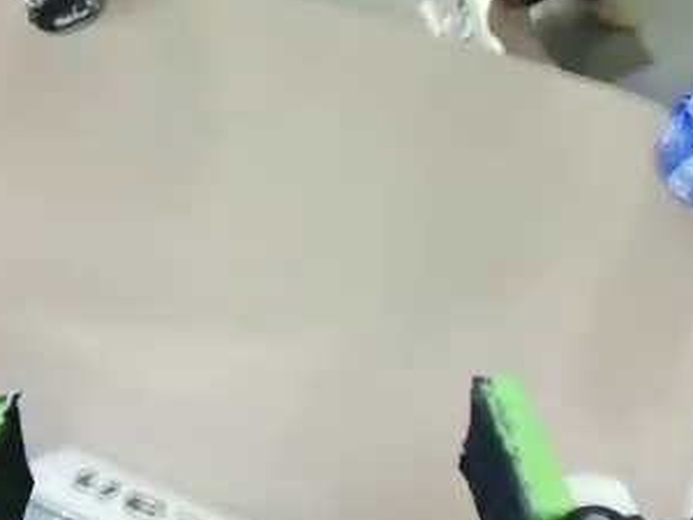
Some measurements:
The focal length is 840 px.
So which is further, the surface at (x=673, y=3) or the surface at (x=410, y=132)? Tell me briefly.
The surface at (x=673, y=3).
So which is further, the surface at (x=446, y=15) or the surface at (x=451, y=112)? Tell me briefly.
The surface at (x=446, y=15).
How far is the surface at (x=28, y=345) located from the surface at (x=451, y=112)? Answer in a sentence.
It comes to 26.0 cm.
